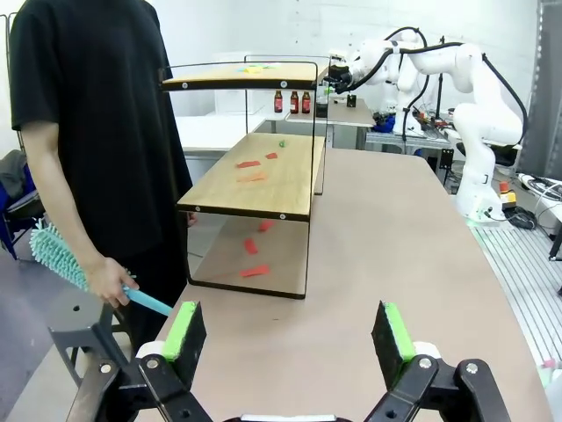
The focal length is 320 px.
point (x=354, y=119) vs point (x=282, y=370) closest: point (x=282, y=370)
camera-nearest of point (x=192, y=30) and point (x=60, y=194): point (x=60, y=194)
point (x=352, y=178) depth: 961 mm
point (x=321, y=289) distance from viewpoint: 537 mm
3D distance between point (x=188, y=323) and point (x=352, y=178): 889 mm
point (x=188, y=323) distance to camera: 122 mm
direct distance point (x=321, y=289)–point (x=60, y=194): 533 mm
